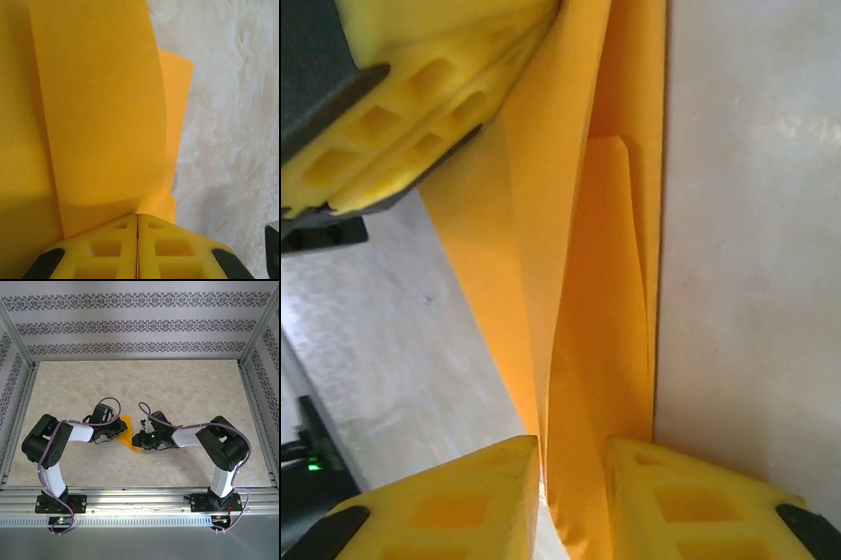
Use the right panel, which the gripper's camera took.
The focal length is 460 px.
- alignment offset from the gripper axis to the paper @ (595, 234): 0 cm right, 4 cm up
